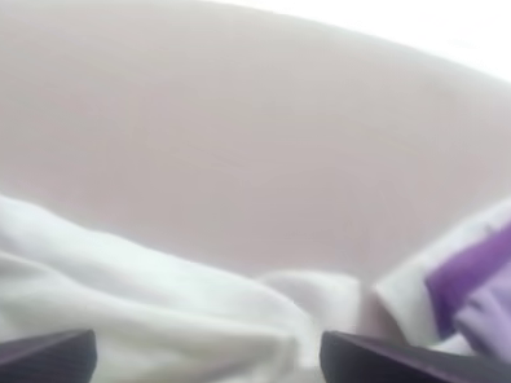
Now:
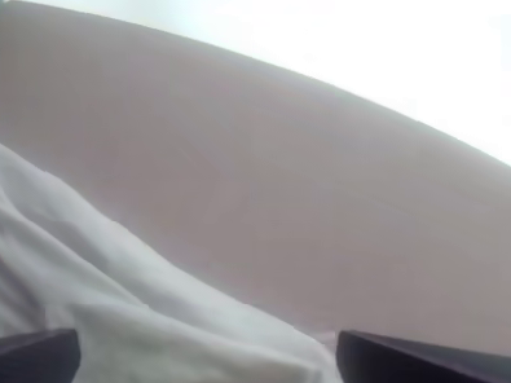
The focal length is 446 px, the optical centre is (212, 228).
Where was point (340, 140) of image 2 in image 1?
[112, 29]
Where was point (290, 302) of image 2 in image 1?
[65, 186]
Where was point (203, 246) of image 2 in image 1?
out of view
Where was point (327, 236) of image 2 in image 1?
[97, 117]
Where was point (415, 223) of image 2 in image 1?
[186, 83]
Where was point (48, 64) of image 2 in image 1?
out of view
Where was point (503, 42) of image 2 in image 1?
out of view
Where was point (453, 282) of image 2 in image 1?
[230, 130]
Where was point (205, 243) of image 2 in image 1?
out of view
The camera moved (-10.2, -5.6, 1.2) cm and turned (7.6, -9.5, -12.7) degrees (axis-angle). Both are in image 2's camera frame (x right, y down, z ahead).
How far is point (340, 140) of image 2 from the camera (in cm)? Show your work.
In image 1: (112, 29)
Lens distortion: too large to triangulate
Depth ≈ 36.5 cm
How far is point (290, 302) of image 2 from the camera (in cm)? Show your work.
In image 1: (65, 186)
Lens distortion: too large to triangulate
Depth ≈ 30.3 cm
